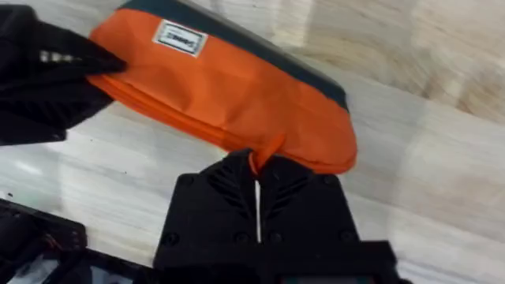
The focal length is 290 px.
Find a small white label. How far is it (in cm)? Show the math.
Location: (179, 38)
Opposite edges: (158, 30), (202, 46)
Size in the image = √((202 - 158)² + (46 - 30)²) = 47 px
Actual size ≈ 3.6 cm
Depth = focal length · actual size / size in the image = 290 · 3.6 / 47 = 22.2 cm
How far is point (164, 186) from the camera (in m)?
0.389
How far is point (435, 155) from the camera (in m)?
0.298
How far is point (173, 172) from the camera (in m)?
0.372
